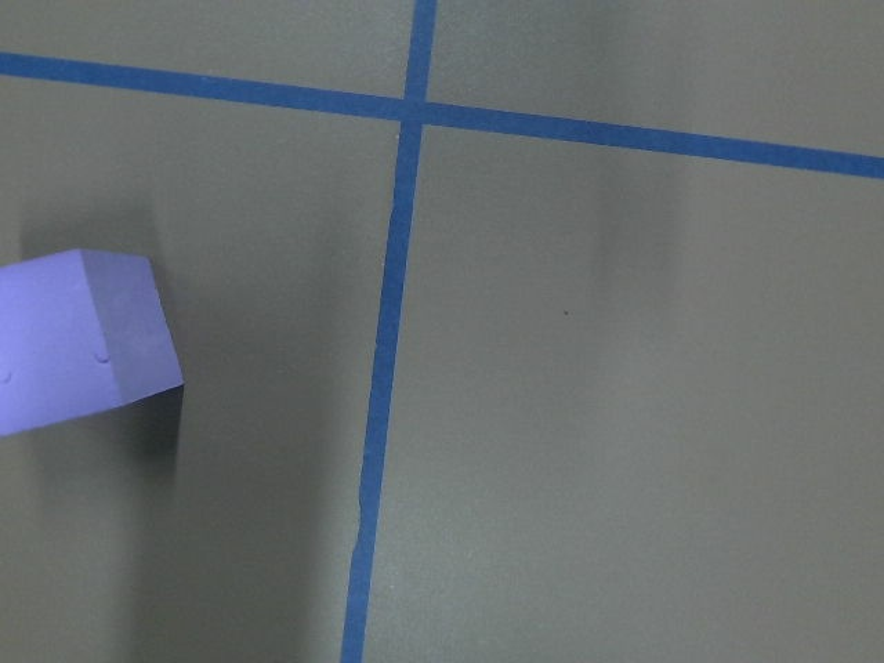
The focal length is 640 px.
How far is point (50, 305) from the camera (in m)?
0.232
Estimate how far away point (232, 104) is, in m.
0.292
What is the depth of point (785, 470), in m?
0.307
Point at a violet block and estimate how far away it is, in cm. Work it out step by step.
Pixel: (76, 339)
Edges: (54, 255), (93, 414)
Size in pixels = sqrt((93 - 54)^2 + (414 - 255)^2) = 164 px
True size ≈ 6.0 cm
Depth = focal length * true size / size in pixels = 640 * 6.0 / 164 = 23.4 cm
